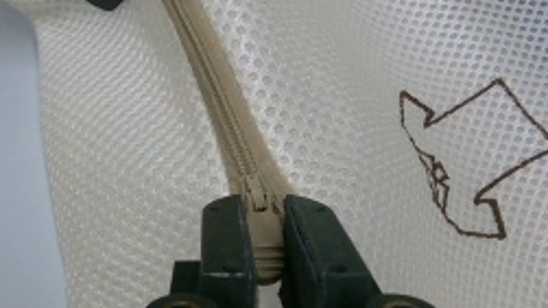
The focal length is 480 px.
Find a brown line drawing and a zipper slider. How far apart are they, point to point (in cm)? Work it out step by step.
Brown line drawing: at (433, 167), depth ≈ 17.3 cm
Zipper slider: at (265, 221), depth ≈ 9.8 cm
Offset across the image ≈ 7.0 cm
Depth offset = 17.3 − 9.8 = 7.5 cm
Straight-line distance = √(offset across the image² + depth offset²) = √(7.0² + 7.5²) = 10.3 cm
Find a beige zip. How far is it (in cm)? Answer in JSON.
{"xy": [256, 178], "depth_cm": 10.3}
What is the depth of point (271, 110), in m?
0.116
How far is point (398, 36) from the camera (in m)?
0.189
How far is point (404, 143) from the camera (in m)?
0.171
